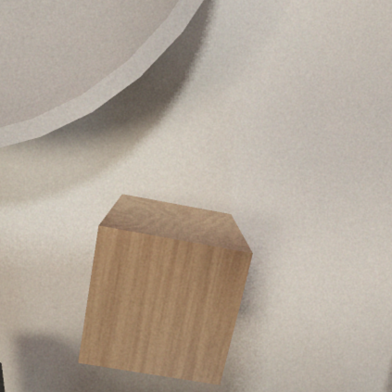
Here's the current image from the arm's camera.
**Distance of the spot at (351, 347) from the lens (cm)? Digits only.**
10.0

**how far apart the spot at (381, 191) and the cube at (164, 290)
(in cm) Digits only.**
6.0

**is the spot at (367, 241) further away than 20 cm from cam**
no

**Determine whether the cube at (164, 290) is positioned at a distance of less than 15 cm from the camera.**
yes

**Can you tell how far the spot at (381, 191) is from the camera (cm)? Digits only.**
9.1

**how far away is the spot at (209, 68) from the camera in this shot
(in cm) Digits only.**
8.3

